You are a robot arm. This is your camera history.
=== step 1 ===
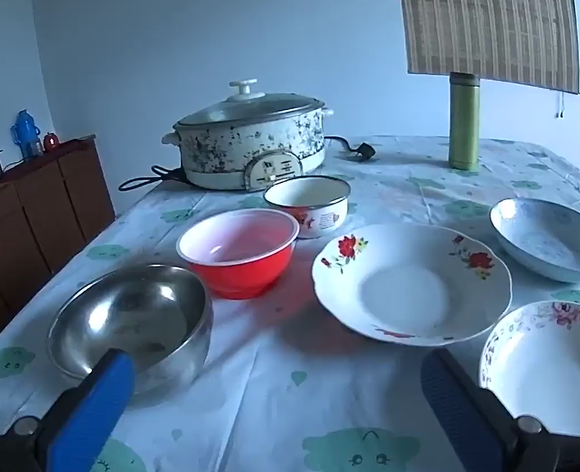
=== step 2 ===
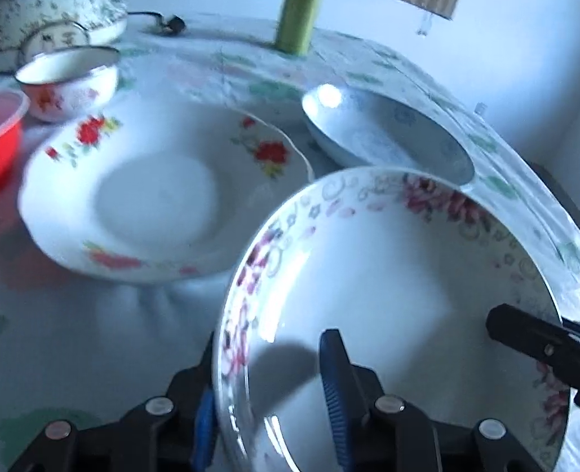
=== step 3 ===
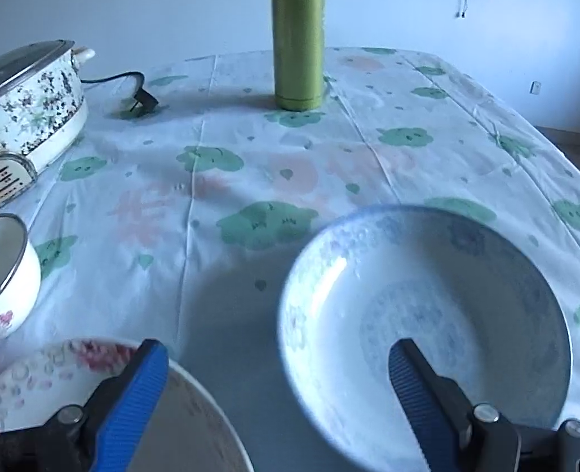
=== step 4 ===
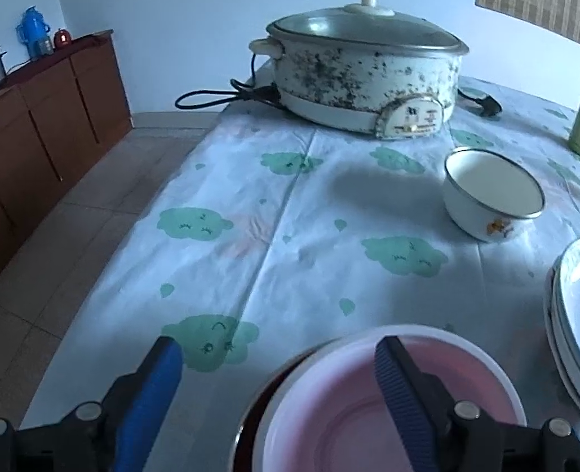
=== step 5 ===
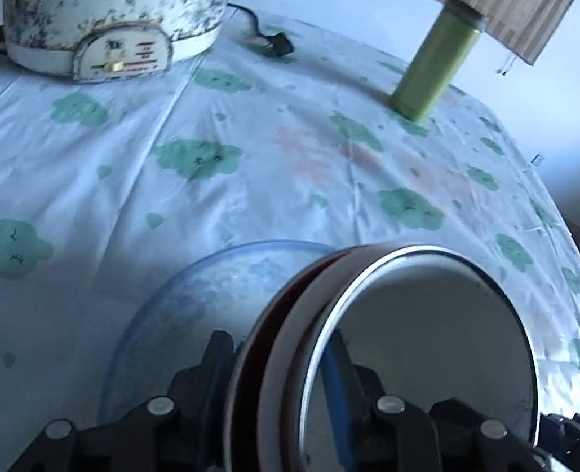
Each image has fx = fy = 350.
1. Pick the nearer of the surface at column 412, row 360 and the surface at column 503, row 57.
surface at column 412, row 360
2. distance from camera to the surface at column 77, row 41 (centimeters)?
22.6
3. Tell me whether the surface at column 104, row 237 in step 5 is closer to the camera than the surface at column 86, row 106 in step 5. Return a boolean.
true
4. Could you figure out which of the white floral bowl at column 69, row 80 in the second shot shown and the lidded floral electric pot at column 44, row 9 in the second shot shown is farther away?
lidded floral electric pot
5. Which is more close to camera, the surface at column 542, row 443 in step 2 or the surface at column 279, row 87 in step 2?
surface at column 542, row 443 in step 2
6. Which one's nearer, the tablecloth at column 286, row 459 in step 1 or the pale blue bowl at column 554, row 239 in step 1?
tablecloth
